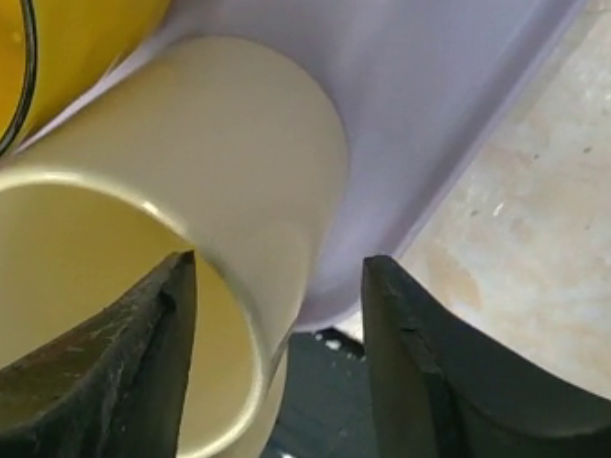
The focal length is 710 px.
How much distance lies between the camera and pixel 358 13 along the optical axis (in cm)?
20.3

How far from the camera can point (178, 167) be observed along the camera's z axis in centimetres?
14.5

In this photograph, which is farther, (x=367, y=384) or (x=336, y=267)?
(x=367, y=384)

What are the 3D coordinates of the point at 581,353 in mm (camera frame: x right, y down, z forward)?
(95, 43, 250)

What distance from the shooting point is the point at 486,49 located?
0.655ft

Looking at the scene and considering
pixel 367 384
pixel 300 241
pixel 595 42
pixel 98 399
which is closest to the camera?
pixel 98 399

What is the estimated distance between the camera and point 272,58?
0.684ft

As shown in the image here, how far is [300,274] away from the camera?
0.546ft

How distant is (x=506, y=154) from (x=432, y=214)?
31 mm

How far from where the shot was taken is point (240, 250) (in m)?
0.140

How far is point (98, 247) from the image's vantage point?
19.4 cm

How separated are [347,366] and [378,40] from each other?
128mm

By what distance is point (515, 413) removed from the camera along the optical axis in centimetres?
6.7

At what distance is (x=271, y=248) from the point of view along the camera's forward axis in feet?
0.497

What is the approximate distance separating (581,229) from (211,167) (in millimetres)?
131

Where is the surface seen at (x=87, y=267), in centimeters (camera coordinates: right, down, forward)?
(-5.9, 1.0, 19.3)

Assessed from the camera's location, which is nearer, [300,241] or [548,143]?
[300,241]

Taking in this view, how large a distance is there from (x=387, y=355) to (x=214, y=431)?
2.79 inches

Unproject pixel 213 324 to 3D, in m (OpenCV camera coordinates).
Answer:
(-0.021, 0.022, 0.165)

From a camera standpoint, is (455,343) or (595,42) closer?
(455,343)

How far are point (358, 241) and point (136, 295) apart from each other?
140 mm

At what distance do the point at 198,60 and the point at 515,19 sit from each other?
0.089 m

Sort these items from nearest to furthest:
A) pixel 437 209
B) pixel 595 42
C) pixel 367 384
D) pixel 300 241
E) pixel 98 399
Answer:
pixel 98 399 → pixel 300 241 → pixel 595 42 → pixel 437 209 → pixel 367 384
